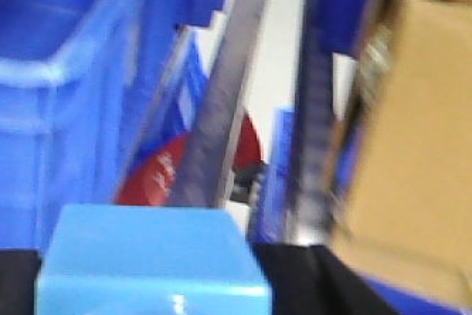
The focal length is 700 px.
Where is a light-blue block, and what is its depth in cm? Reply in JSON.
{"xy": [136, 280], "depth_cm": 9.0}
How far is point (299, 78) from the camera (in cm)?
70.2
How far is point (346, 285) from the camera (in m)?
0.098
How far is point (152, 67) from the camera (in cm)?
63.1
